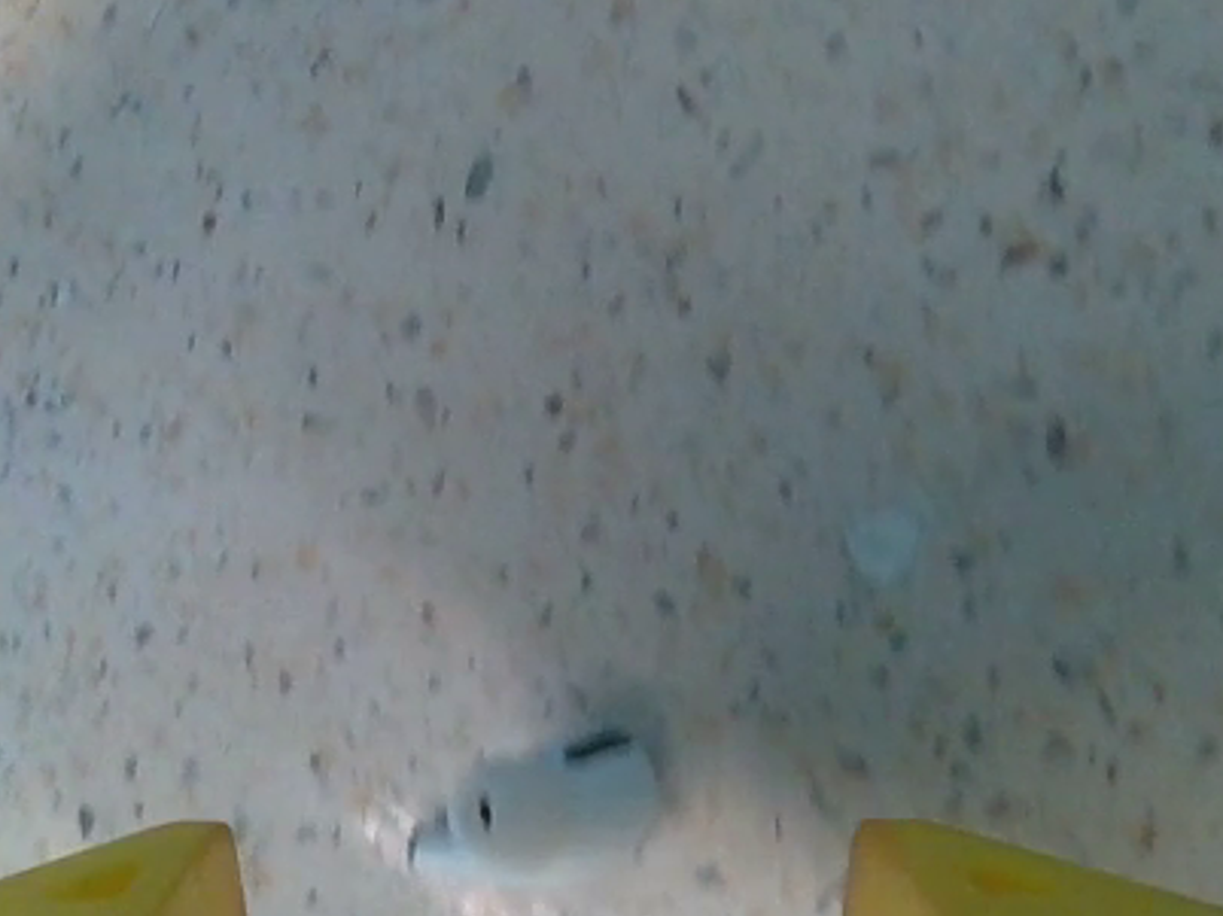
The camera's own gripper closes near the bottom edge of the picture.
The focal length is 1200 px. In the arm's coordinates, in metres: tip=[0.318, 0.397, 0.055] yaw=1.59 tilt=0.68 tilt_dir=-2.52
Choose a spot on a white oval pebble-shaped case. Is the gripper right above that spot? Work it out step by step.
White oval pebble-shaped case: at (570, 811)
Where the gripper would land: (698, 783)
Error right in the picture ≈ -0.012 m
Error up in the picture ≈ -0.003 m
Picture right, in the arm's axes = (cos(yaw), sin(yaw)) = (cos(1.59), sin(1.59)) = (-0.019, 1.000)
Picture up, in the arm's axes = (-sin(yaw), cos(yaw)) = (-1.000, -0.019)
Move = error right × picture right + error up × picture up = -0.012 × (-0.019, 1.000) + (-0.003) × (-1.000, -0.019) = (0.003, -0.012) m
Target = tip + move = (0.318, 0.397) + (0.003, -0.012) = (0.321, 0.385) m
Length of the move = √(0.003² + (-0.012)²) = 0.012 m
Lined up (within 0.02 m)? 0.012 < 0.02, so yes
